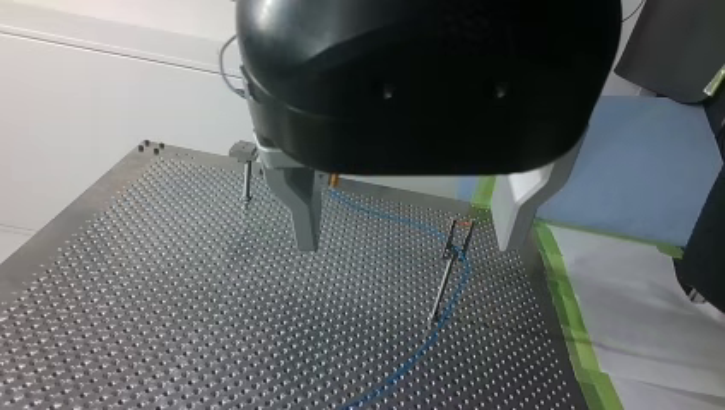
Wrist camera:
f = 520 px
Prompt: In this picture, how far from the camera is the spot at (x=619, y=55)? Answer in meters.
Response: It's about 1.56 meters away.

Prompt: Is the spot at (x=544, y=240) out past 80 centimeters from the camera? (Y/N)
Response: Y

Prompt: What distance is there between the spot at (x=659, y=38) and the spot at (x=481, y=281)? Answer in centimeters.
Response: That's roughly 103 centimeters.

